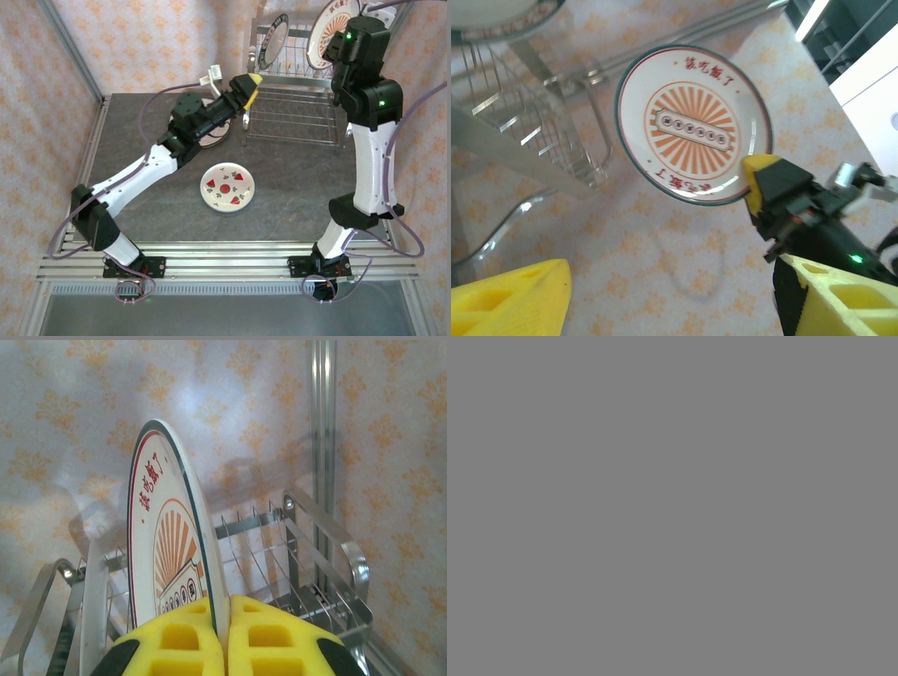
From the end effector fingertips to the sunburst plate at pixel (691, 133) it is 21.3 centimetres.
